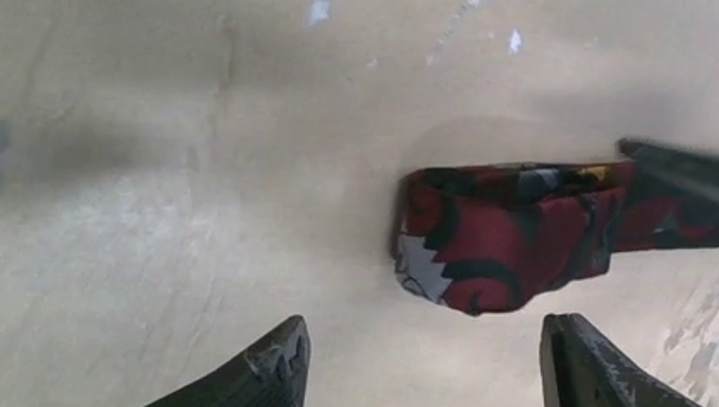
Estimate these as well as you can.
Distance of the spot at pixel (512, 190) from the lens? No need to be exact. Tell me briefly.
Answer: About 0.23 m from the camera.
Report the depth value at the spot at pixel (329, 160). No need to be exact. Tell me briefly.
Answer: The camera is 0.21 m from the spot at pixel (329, 160).
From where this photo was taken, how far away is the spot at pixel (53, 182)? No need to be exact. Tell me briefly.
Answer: 0.17 m from the camera.
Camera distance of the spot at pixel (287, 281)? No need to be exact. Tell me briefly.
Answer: Approximately 0.22 m.
